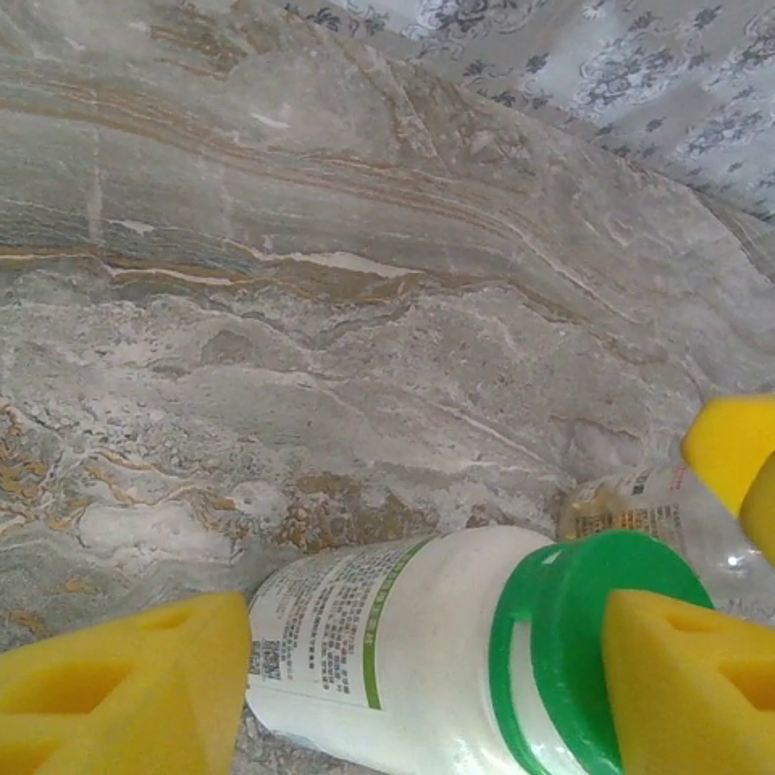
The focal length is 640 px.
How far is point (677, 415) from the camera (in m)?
0.35
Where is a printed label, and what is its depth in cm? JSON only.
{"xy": [317, 612], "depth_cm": 14.1}
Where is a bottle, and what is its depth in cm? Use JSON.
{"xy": [420, 654], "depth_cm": 11.2}
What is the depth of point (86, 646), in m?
0.07
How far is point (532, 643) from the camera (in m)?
0.10
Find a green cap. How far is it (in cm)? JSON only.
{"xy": [557, 590], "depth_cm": 9.6}
